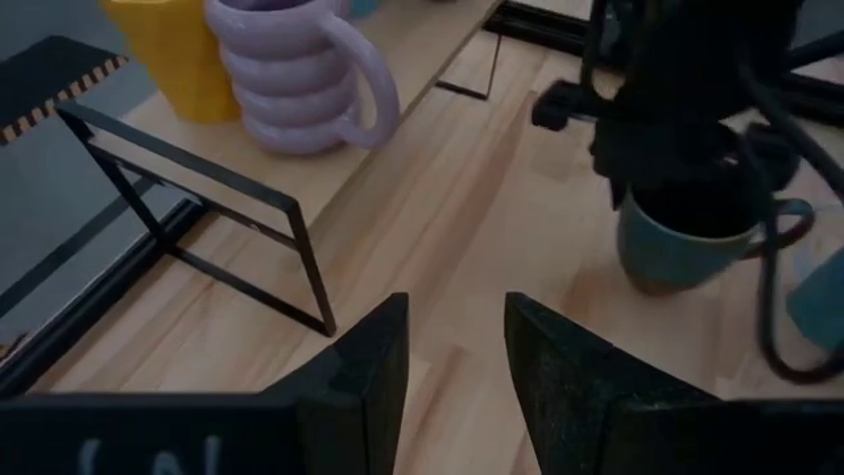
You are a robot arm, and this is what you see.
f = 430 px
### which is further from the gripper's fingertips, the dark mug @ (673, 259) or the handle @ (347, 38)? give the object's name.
dark mug

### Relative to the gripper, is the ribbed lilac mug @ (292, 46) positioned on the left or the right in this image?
left

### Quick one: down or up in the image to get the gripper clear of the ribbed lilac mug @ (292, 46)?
down

